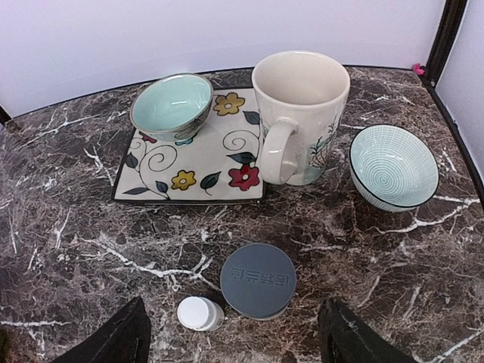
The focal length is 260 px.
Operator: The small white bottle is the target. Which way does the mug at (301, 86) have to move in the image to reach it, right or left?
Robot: left
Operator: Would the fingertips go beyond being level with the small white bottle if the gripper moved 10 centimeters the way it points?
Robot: yes
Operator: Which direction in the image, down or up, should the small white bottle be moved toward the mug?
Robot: up
